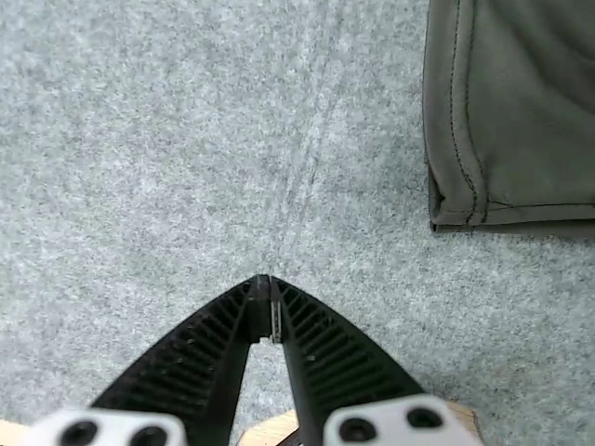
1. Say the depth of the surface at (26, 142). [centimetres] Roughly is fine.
20 centimetres.
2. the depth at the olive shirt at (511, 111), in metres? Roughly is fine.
0.18 metres.
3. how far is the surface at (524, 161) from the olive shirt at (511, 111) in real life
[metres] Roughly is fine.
0.02 metres.
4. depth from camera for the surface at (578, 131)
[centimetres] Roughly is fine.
18 centimetres.
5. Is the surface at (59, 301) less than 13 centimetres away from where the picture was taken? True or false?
False.
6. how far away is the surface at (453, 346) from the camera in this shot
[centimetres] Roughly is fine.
21 centimetres.
